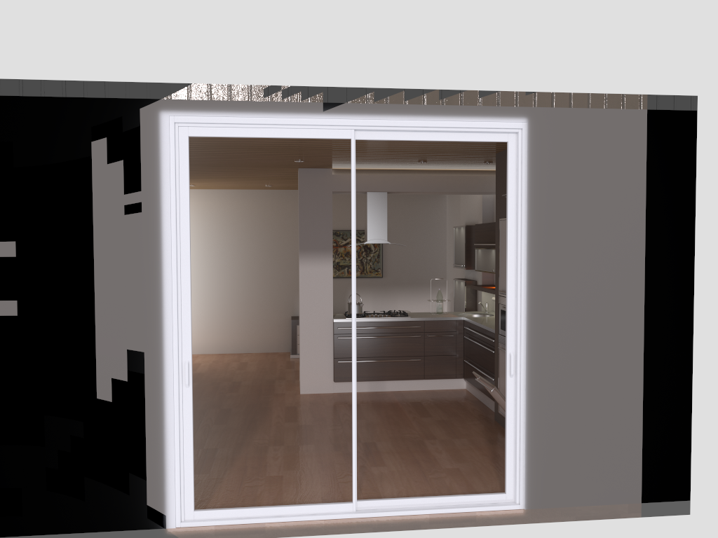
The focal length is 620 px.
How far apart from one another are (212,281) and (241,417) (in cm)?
411

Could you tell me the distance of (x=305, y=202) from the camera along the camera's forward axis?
7387 mm

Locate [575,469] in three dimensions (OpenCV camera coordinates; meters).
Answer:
(1.47, 1.37, 4.23)

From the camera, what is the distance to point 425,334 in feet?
24.7

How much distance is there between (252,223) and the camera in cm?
1022

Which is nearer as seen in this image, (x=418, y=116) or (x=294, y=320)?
(x=418, y=116)

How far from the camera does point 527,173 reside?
4.12 meters

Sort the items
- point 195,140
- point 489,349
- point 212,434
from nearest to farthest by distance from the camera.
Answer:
point 195,140 < point 212,434 < point 489,349

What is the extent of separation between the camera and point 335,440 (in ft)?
18.7

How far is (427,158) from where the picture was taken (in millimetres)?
6573

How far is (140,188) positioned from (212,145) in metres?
1.90

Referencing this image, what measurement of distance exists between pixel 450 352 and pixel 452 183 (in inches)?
81.4

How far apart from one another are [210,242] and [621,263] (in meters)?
7.30

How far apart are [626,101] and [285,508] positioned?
11.6 ft

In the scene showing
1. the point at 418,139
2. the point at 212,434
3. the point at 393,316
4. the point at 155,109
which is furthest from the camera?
the point at 393,316

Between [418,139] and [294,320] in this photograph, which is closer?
[418,139]

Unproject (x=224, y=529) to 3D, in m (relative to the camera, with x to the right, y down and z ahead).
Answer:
(-0.86, 1.67, 3.98)

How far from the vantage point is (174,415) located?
3.93 m

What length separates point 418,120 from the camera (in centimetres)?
403

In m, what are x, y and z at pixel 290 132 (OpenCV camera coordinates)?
(-0.44, -0.87, 3.96)

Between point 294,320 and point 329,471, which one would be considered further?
point 294,320

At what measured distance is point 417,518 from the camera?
13.5ft

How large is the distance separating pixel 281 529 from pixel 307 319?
3.59 meters
